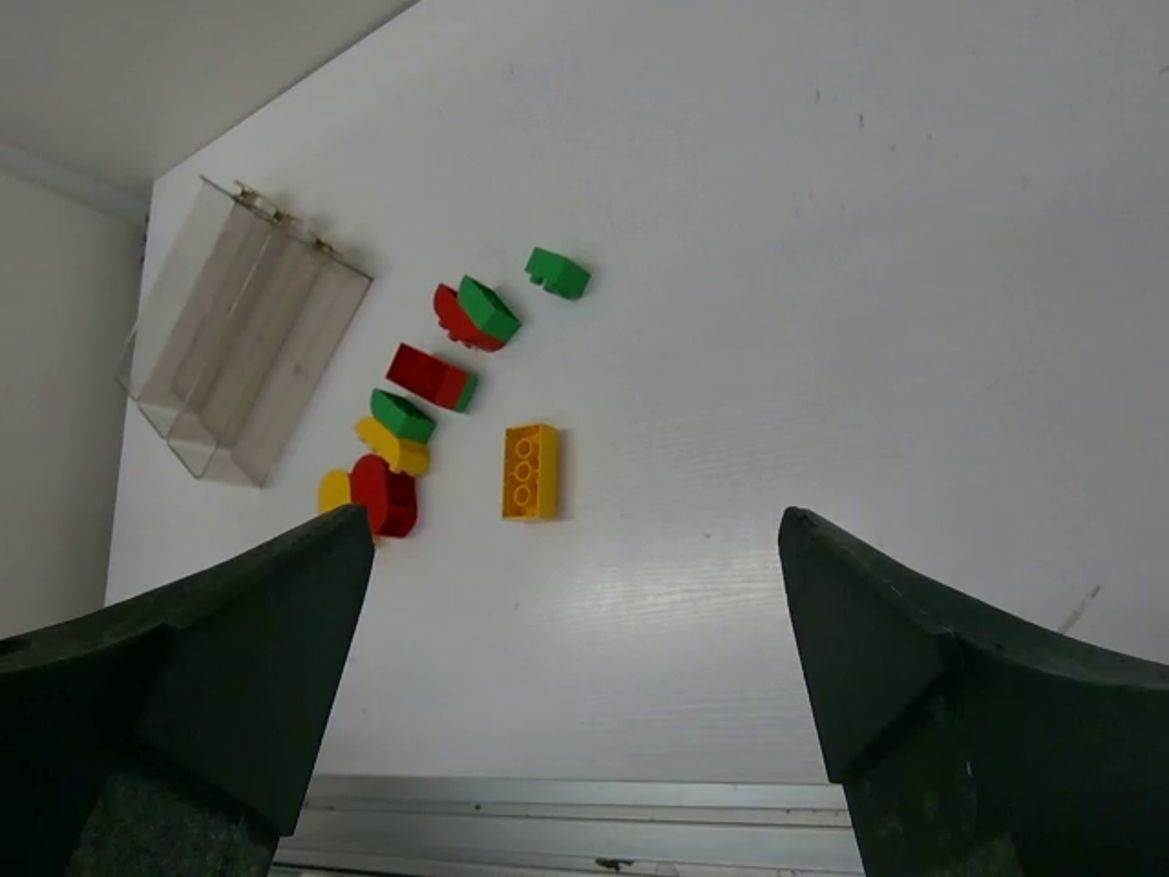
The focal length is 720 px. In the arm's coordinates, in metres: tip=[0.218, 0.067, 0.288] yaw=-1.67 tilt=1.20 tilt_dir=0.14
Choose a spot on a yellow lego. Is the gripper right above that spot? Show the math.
Yellow lego: at (530, 446)
Spot straight below the gripper: (872, 585)
Offset right in the picture: about -0.209 m
Offset up in the picture: about 0.097 m
Picture right, in the arm's axes = (cos(yaw), sin(yaw)) = (cos(-1.67), sin(-1.67)) = (-0.099, -0.995)
Picture up, in the arm's axes = (-sin(yaw), cos(yaw)) = (0.995, -0.099)
Move = offset right * picture right + offset up * picture up = -0.209 * (-0.099, -0.995) + 0.097 * (0.995, -0.099) = (0.117, 0.198) m
Target = tip + move = (0.218, 0.067) + (0.117, 0.198) = (0.335, 0.265) m
Length of the move = sqrt(0.117^2 + 0.198^2) = 0.230 m
Lined up (within 0.02 m)? 0.230 >= 0.02, so no
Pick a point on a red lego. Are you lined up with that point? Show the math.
Red lego: at (461, 327)
Spot straight below the gripper: (872, 585)
Offset right in the picture: about -0.263 m
Offset up in the picture: about 0.191 m
Picture right, in the arm's axes = (cos(yaw), sin(yaw)) = (cos(-1.67), sin(-1.67)) = (-0.099, -0.995)
Picture up, in the arm's axes = (-sin(yaw), cos(yaw)) = (0.995, -0.099)
Move = offset right * picture right + offset up * picture up = -0.263 * (-0.099, -0.995) + 0.191 * (0.995, -0.099) = (0.216, 0.243) m
Target = tip + move = (0.218, 0.067) + (0.216, 0.243) = (0.434, 0.310) m
Length of the move = sqrt(0.216^2 + 0.243^2) = 0.325 m
Lined up (within 0.02 m)? 0.325 >= 0.02, so no
